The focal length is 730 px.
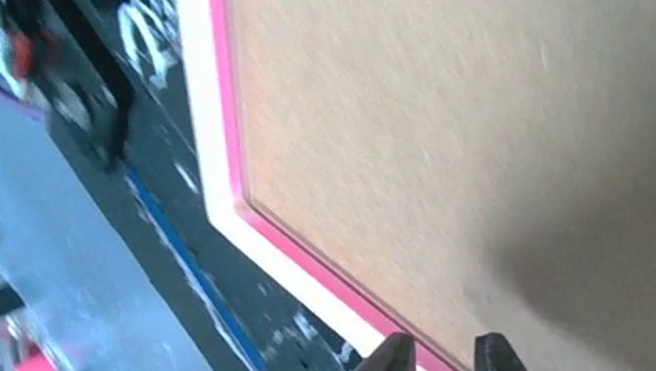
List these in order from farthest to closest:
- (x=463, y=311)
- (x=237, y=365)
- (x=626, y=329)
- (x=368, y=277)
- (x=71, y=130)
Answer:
(x=71, y=130)
(x=237, y=365)
(x=368, y=277)
(x=463, y=311)
(x=626, y=329)

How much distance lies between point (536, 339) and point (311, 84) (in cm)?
8.2

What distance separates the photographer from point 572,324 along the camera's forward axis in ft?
0.470

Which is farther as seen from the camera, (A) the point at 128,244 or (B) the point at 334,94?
(A) the point at 128,244

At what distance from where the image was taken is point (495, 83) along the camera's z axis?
0.445 ft

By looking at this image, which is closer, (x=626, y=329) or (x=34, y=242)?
(x=626, y=329)

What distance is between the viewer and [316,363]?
0.285 metres

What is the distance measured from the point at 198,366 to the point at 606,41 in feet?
1.079

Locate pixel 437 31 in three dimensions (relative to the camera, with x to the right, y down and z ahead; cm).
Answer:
(2.1, -3.0, 14.3)

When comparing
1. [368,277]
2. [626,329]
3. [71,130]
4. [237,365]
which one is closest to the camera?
[626,329]

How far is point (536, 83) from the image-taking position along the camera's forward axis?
0.419 ft

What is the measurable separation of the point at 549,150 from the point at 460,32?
0.091 feet

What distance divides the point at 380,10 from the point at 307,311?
0.485 feet

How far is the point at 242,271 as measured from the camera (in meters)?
0.305

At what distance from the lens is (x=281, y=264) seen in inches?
8.83

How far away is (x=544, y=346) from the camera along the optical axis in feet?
0.503

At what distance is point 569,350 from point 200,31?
0.126m

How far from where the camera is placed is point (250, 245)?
235mm

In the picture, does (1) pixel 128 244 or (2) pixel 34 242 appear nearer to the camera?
(1) pixel 128 244

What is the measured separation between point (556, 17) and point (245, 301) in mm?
225

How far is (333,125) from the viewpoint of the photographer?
7.30 inches

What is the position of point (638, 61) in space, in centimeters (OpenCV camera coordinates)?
(4.8, -2.0, 10.9)

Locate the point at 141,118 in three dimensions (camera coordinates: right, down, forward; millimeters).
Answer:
(-73, -26, 319)
